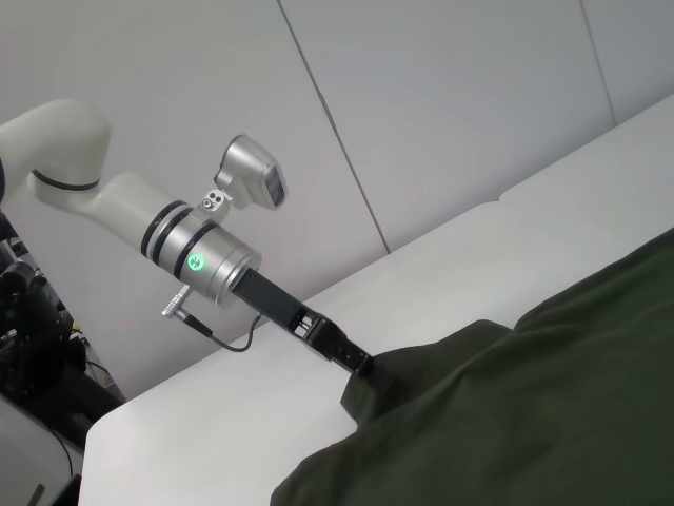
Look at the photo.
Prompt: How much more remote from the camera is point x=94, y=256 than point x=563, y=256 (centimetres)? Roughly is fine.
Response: 13 centimeters

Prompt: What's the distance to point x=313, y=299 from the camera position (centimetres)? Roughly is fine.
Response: 84 centimeters

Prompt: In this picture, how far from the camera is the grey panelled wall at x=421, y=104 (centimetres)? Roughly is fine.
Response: 86 centimeters

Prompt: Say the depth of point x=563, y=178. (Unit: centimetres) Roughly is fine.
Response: 84 centimeters

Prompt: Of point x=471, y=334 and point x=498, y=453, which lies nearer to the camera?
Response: point x=498, y=453

